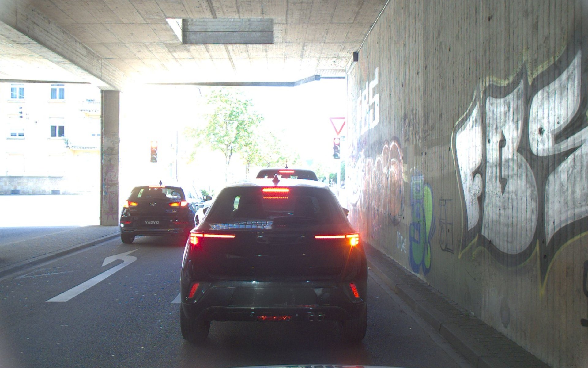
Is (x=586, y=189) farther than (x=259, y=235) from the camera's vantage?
No

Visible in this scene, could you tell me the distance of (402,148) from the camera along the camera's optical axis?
8842 millimetres

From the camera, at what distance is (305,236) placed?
14.1ft

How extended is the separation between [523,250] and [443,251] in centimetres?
217

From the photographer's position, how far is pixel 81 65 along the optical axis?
12.3 metres

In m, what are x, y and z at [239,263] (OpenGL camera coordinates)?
(-0.52, -0.68, -4.31)

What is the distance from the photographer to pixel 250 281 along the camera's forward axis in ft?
13.8

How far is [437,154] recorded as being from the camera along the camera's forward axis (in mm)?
6928

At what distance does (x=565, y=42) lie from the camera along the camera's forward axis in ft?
12.6

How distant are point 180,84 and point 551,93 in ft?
49.2

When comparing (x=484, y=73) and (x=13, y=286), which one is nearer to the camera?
(x=484, y=73)

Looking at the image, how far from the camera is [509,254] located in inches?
187

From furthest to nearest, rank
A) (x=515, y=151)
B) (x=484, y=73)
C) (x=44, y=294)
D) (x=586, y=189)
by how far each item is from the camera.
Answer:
(x=44, y=294), (x=484, y=73), (x=515, y=151), (x=586, y=189)

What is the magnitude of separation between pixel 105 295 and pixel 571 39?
5.99 meters

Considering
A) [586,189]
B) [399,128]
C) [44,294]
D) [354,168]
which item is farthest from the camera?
[354,168]

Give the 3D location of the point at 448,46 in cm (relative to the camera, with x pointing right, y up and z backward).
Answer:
(197, 168, -650)

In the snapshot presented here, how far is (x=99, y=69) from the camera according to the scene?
13515 mm

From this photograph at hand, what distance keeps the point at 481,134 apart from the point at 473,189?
625 mm

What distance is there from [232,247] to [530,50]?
312 centimetres

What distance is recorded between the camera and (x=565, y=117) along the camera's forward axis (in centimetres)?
384

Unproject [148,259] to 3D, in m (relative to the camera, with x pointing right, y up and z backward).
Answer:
(-2.90, -1.44, -9.51)

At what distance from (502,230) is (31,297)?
19.0 feet
